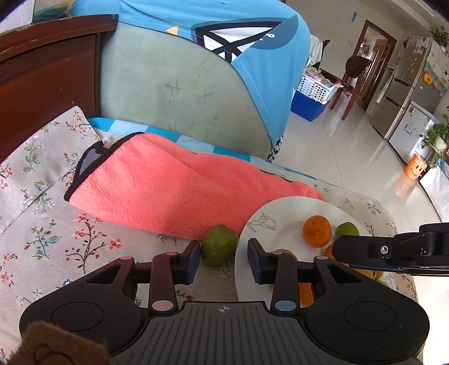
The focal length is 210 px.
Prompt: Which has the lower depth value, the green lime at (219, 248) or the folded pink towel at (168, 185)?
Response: green lime

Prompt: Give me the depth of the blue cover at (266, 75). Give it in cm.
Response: 23.8

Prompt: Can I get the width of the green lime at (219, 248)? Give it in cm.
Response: 2.9

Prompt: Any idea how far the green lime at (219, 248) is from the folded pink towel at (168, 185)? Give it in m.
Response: 0.075

